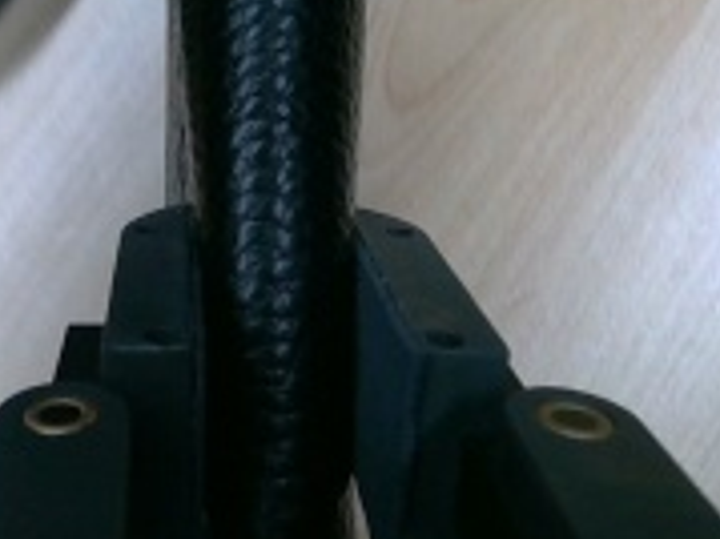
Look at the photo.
**Can you tell how far the spot at column 30, row 130 is from the camera?**
19.8 cm

**Is the spot at column 665, row 476 nearer than 10 cm to the camera or not?**
Yes

**The spot at column 303, row 86 and the spot at column 665, row 476: distance?**
5.0 cm

